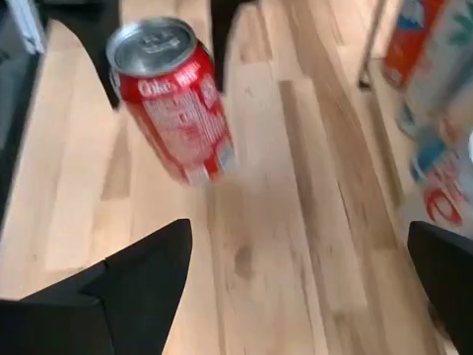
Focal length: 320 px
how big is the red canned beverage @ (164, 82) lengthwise Around 12.0 cm
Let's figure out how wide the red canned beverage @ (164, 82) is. Around 5.6 cm
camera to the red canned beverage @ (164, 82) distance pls Around 18.3 cm
